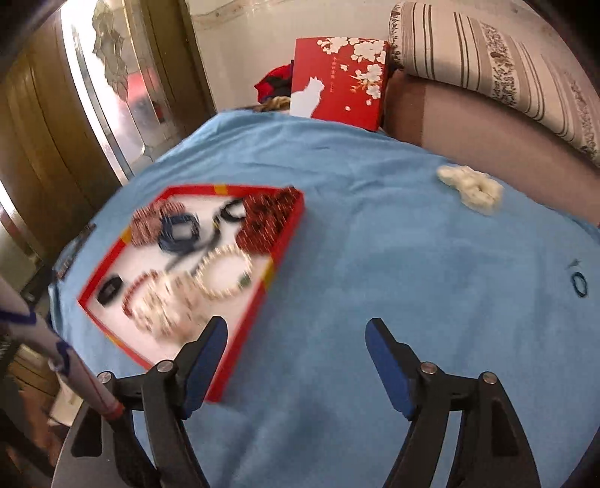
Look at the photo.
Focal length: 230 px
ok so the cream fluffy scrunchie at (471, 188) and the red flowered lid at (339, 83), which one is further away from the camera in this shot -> the red flowered lid
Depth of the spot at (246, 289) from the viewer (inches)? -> approx. 9.1 in
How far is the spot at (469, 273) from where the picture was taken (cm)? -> approx. 21.2 cm
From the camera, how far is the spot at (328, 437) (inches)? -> approx. 5.5 in
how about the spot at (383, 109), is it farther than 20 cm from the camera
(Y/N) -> Y
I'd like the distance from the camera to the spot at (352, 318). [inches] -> approx. 8.1 in
